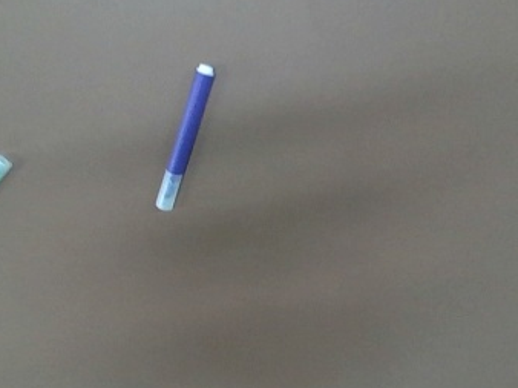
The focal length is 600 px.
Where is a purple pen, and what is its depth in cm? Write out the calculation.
Position in the image: (203, 80)
Endpoints: (163, 210), (208, 65)
Span in the image = sqrt((208 - 163)**2 + (210 - 65)**2) = 152 px
Real span ~ 13.6 cm
Distance = focal length * real span / span in the image = 600 * 13.6 / 152 = 53.7 cm
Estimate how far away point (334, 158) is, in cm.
52.5
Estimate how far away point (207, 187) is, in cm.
53.5
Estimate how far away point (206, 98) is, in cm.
50.8
